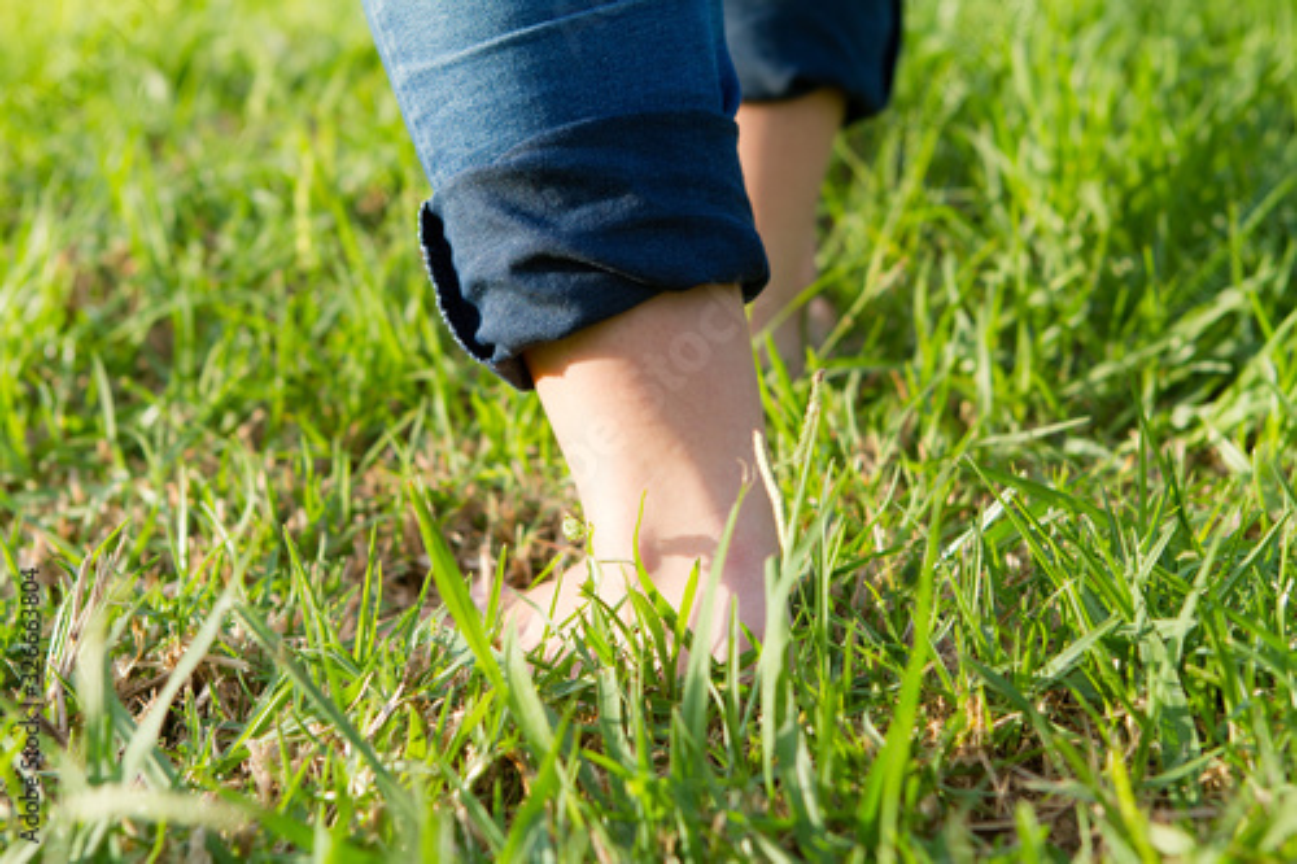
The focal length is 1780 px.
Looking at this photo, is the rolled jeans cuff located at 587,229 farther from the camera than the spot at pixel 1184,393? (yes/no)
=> No
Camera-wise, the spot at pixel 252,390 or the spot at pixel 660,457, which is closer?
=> The spot at pixel 660,457
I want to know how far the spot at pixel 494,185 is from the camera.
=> 799 mm
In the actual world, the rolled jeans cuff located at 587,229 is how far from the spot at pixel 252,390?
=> 390 mm
